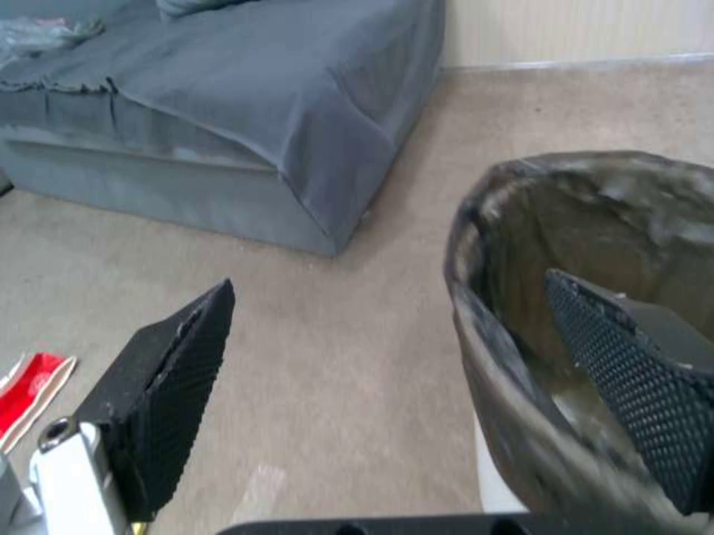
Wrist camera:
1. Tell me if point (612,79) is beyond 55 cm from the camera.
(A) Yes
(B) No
A
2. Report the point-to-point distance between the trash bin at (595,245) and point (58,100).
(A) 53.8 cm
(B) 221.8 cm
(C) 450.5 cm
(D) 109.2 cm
D
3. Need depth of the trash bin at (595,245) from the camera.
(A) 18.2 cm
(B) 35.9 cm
B
